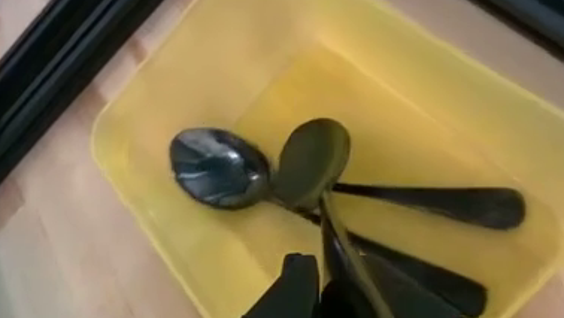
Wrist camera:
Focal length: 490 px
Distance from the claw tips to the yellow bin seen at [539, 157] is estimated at 119 millimeters.
